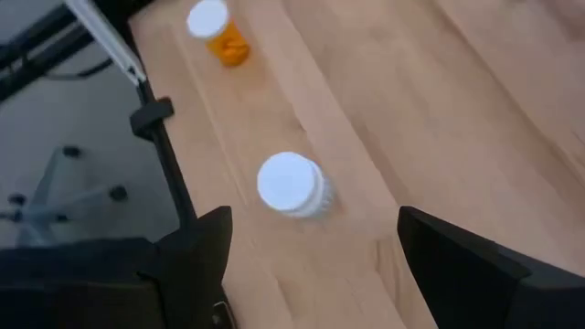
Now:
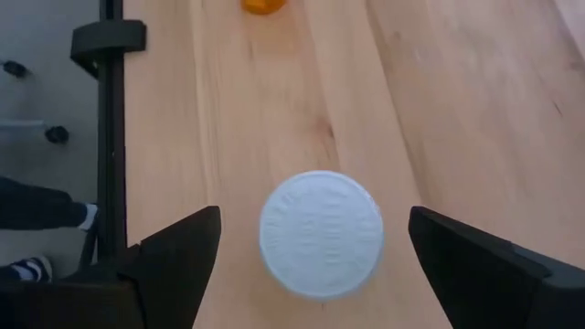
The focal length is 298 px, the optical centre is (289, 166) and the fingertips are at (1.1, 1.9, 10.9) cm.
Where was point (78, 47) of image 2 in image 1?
[136, 126]
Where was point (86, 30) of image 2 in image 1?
[137, 114]
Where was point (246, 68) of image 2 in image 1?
[238, 103]
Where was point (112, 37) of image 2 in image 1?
[153, 113]
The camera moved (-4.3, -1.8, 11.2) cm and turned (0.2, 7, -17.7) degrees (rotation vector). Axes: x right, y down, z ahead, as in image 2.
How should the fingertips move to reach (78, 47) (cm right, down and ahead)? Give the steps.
Match in image 1: (136, 126)
Lens distortion: small
With the camera's turn undone = (136, 126) rotated by (-0.2, -7, 17.7) degrees = (109, 71)
Parallax in x = 109 − 78 = 31 px
Pixels from centre = 109 − 289 = -180 px
Depth = (focal length × move right − pixels from centre × move ahead) / parallax = (298 × (-4.3) − (-180) × 11.2) / 31 = (-1281.4 − (-2016)) / 31 = 734.6 / 31 = 23.7 cm
Right of the camera ≈ -17.1 cm
Down from the camera ≈ -9.5 cm
Offset = (right, down, depth) − fingertips = (-17.1, -9.5, 23.7) − (1.1, 1.9, 10.9) = (-18.2, -11.4, 12.8) cm
Between the fingers? no
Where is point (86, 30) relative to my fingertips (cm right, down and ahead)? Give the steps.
Match in image 1: (137, 114)
Lens distortion: small
With the camera's turn undone = (137, 114) rotated by (-0.2, -7, 17.7) degrees = (114, 59)
Parallax in y = 59 − 30 = 29 px
Pixels from centre = 59 − 166 = -107 px
Depth = (focal length × move down − pixels from centre × move ahead) / parallax = (298 × (-1.8) − (-107) × 11.2) / 29 = (-536.4 − (-1198.4)) / 29 = 662 / 29 = 22.8 cm
Right of the camera ≈ -15.7 cm
Down from the camera ≈ -10.6 cm
Offset = (right, down, depth) − fingertips = (-15.7, -10.6, 22.8) − (1.1, 1.9, 10.9) = (-16.8, -12.5, 11.9) cm
Between the fingers? no
